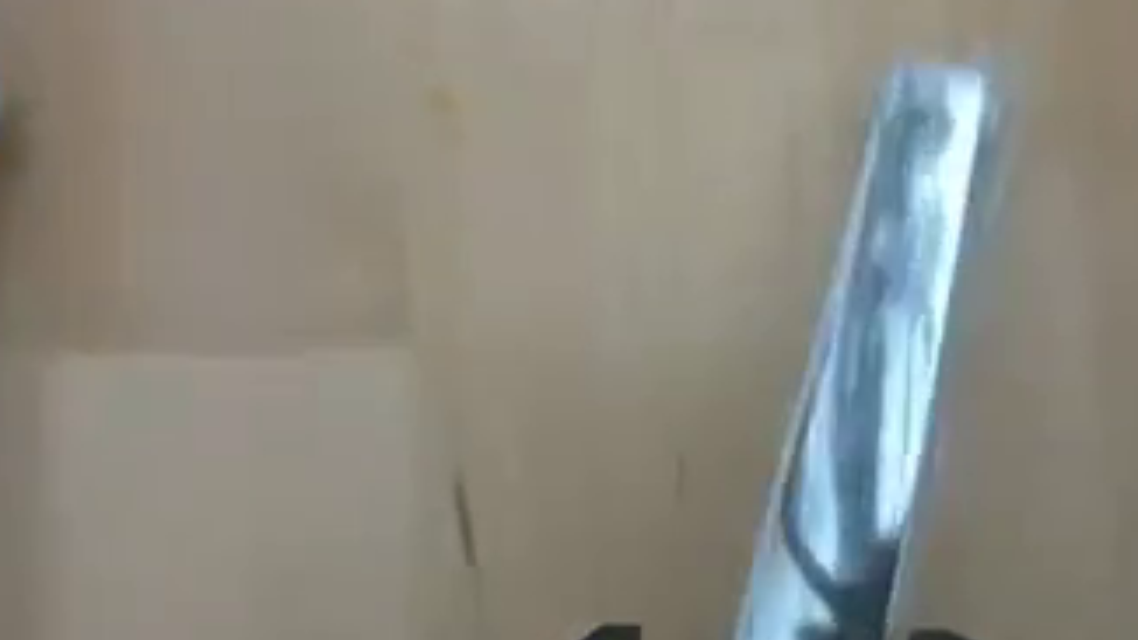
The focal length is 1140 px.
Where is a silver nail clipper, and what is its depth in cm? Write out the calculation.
Location: (817, 627)
Endpoints: (793, 429), (922, 461)
Size in pixels = sqrt((922 - 793)^2 + (461 - 429)^2) = 133 px
Real size ≈ 1.3 cm
Distance = focal length * real size / size in pixels = 1140 * 1.3 / 133 = 11.1 cm
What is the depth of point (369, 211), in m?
0.123
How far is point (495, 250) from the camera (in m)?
0.123
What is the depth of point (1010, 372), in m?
0.124
